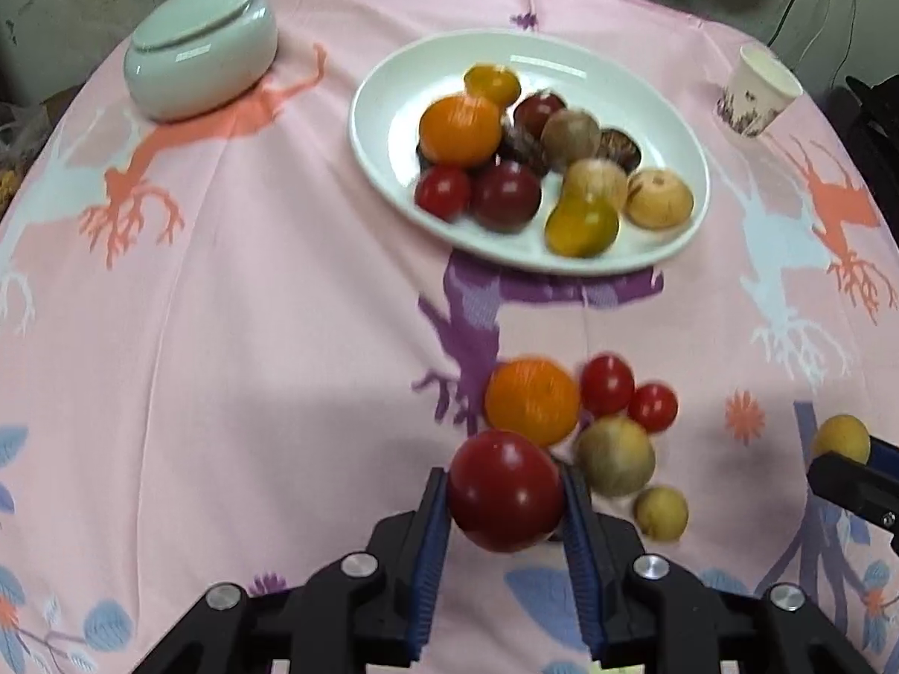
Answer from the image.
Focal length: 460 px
**From the viewpoint of someone looking back toward the camera, is the paper cup right of the red cherry tomato @ x=504, y=497? Format: JSON**
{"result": "no"}

**Were the wrist camera rolled upside down about its lens axis, would the red cherry tomato @ x=504, y=497 show up to the right or left of the paper cup? Format: JSON**
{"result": "right"}

